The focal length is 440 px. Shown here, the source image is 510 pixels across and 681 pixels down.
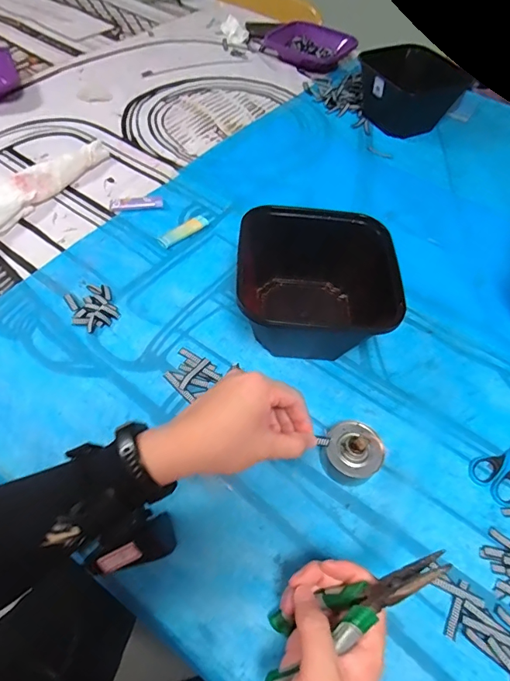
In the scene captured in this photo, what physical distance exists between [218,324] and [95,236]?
242 millimetres

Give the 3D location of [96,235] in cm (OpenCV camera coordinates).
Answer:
(-23.3, -15.4, 65.2)

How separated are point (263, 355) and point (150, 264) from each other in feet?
0.703

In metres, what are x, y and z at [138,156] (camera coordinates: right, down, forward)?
(-0.206, -0.325, 0.783)

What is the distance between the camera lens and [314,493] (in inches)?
17.92

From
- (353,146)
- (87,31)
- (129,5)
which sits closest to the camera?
(353,146)

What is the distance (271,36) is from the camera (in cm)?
109.6

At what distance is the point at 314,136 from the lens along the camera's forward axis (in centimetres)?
83.8

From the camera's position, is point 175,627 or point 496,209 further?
point 496,209

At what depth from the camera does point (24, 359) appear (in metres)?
0.516

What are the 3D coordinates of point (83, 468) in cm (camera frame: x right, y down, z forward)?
(-13.3, 10.0, 34.5)

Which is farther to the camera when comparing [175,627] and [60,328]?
[60,328]

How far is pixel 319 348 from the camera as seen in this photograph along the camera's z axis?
545 mm

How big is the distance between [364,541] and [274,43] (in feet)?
3.705

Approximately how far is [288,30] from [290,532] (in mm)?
1168

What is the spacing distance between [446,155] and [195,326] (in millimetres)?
635

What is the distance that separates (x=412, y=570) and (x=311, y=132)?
0.771m

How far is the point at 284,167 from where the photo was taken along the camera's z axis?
775 millimetres

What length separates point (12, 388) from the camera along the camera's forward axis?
1.616 feet

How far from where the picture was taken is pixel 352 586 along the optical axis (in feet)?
1.157

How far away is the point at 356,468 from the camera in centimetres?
44.8

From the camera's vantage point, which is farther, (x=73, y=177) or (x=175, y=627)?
(x=73, y=177)

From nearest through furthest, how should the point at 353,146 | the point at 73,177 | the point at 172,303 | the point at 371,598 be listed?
the point at 371,598 → the point at 172,303 → the point at 73,177 → the point at 353,146
